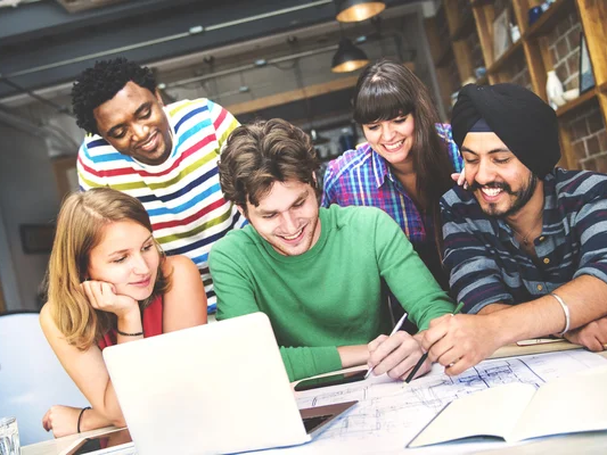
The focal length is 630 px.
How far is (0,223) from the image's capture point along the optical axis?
22.8 ft

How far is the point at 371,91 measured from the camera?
226 centimetres

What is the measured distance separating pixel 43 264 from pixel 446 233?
24.1ft

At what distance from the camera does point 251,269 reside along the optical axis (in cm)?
187

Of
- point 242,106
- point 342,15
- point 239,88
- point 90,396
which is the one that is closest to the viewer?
point 90,396

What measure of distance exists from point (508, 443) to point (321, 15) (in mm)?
5143

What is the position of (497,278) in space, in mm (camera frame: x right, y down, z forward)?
(504, 132, 1640)

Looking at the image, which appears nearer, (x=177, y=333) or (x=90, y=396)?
(x=177, y=333)

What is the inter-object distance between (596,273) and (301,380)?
29.9 inches

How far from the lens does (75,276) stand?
1.82 metres

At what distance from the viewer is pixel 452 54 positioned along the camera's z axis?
5.84 m

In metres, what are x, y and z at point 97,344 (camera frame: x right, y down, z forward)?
(-0.58, 0.33, 1.81)

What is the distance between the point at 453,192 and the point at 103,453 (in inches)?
44.0

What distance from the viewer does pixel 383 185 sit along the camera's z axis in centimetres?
246

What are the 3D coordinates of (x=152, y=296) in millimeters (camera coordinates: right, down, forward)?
(-453, 206, 1906)

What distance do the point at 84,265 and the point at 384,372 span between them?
0.97 meters

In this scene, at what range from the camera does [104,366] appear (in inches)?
69.7

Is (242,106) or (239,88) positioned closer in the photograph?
(242,106)

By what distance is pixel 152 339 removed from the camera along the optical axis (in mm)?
1083

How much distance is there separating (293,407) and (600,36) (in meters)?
2.56

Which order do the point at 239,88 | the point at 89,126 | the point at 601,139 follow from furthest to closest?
the point at 239,88 → the point at 601,139 → the point at 89,126

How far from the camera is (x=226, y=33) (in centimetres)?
560

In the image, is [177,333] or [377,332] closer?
[177,333]
